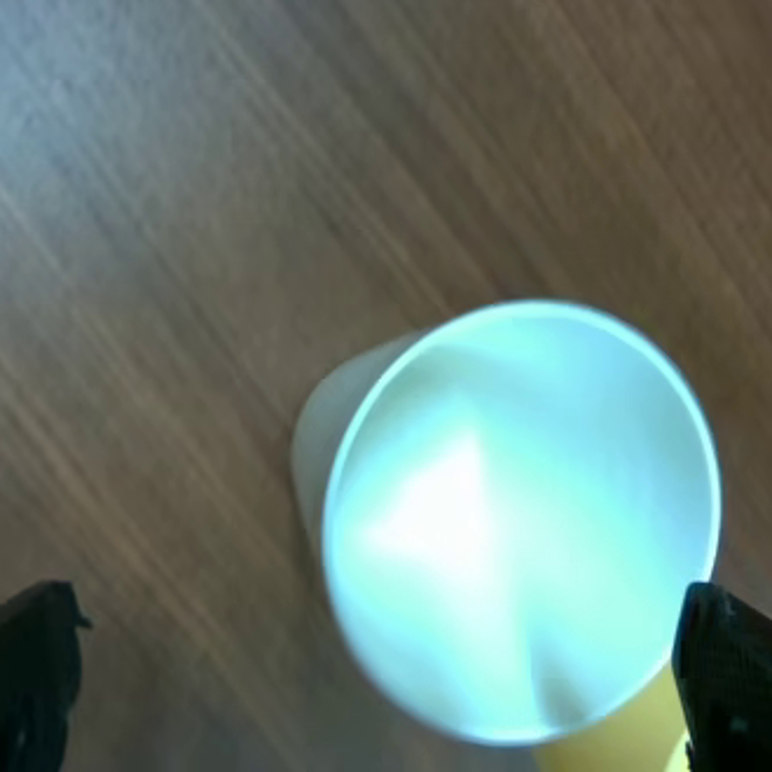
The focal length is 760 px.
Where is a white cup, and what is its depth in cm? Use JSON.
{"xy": [571, 459], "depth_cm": 16.5}
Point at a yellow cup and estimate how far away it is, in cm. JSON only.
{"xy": [632, 740], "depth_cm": 15.3}
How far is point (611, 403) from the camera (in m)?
0.151
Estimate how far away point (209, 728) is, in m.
0.199
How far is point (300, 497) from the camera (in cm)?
19.6
